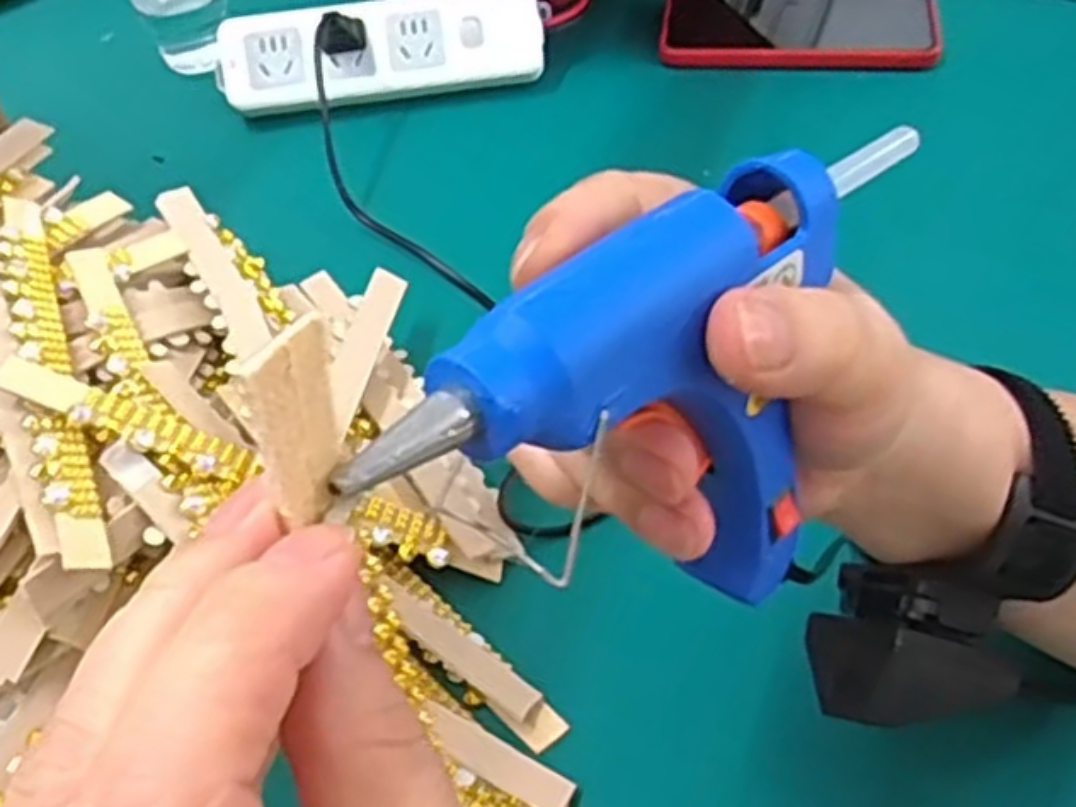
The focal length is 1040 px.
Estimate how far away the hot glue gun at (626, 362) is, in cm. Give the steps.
Endpoints: (897, 127), (751, 604)
Real span ≈ 10.3 cm
Apparent span = sqrt((897 - 751)^2 + (604 - 127)^2) = 499 px
Depth = focal length * real span / apparent span = 1040 * 10.3 / 499 = 21.5 cm
